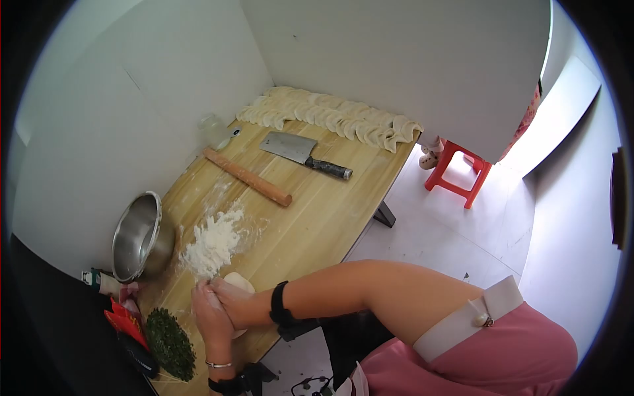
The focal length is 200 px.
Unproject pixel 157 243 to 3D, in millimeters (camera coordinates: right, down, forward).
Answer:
(-432, 124, 421)

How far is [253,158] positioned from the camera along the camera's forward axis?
552mm

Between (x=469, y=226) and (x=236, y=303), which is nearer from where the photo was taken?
(x=236, y=303)

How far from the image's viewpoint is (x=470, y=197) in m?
0.916

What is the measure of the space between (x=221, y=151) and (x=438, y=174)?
1.075 metres

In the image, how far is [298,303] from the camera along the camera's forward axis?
0.262 meters

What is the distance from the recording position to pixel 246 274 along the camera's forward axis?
0.396 meters

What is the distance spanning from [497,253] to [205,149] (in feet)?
5.070

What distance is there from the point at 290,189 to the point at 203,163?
14.15 inches

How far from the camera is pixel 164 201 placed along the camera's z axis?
1.841 ft

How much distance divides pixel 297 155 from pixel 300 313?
372mm

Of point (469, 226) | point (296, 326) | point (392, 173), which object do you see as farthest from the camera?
point (469, 226)

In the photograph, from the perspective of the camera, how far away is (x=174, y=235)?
473 millimetres

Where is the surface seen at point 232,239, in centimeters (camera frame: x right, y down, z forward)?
(-19.5, 9.7, 43.9)

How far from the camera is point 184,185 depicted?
574 mm

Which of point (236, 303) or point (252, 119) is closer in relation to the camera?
point (236, 303)

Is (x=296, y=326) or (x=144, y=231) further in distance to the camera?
(x=144, y=231)

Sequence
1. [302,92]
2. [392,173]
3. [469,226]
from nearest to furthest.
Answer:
[392,173] < [302,92] < [469,226]

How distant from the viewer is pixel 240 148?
587 mm

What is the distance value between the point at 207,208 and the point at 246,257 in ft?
0.644

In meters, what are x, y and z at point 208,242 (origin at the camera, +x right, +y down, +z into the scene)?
(-0.255, 0.105, 0.428)

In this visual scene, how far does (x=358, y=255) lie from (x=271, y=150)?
74.9 centimetres

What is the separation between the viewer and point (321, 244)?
39.2 centimetres
